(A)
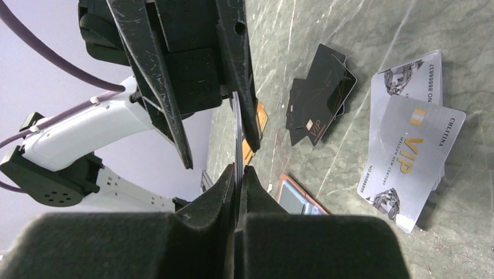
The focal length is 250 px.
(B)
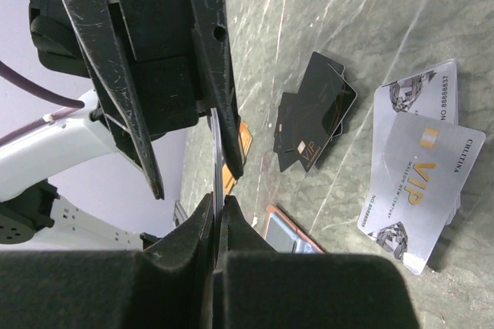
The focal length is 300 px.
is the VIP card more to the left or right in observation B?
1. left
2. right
2
